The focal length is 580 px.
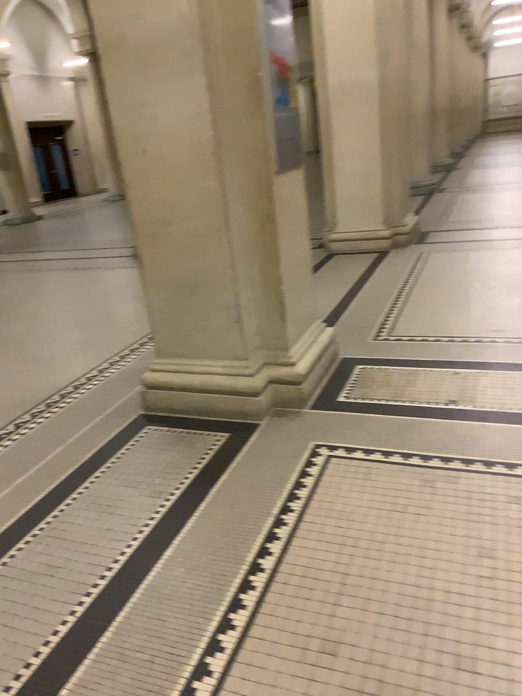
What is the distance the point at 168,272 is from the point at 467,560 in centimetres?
186

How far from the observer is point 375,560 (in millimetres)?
1876

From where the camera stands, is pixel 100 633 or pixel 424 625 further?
pixel 100 633

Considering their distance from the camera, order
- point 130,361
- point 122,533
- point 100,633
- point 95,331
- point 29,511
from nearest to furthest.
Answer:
1. point 100,633
2. point 122,533
3. point 29,511
4. point 130,361
5. point 95,331

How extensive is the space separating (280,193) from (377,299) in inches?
76.9

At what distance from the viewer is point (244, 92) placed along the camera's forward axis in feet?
8.60

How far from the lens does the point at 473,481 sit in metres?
2.22

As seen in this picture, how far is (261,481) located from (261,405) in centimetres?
59

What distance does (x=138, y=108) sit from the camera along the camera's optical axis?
8.66 ft

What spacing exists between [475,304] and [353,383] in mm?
1578

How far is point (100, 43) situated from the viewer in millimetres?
2617

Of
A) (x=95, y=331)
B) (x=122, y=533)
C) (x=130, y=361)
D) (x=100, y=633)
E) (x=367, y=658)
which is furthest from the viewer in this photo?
(x=95, y=331)

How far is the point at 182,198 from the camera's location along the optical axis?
272cm

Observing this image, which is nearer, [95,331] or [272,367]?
[272,367]

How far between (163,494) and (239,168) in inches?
59.8

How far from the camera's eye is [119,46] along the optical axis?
257 cm

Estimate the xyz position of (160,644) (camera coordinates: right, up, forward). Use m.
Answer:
(-0.28, -0.87, 1.65)

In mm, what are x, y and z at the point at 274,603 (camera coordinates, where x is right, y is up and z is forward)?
(45, -798, 1746)

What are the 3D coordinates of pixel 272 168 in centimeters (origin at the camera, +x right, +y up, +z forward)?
(6, 84, 283)

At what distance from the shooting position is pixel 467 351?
135 inches

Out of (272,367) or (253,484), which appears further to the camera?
(272,367)

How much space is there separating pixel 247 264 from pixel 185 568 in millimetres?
1499

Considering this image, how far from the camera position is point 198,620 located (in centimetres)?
171
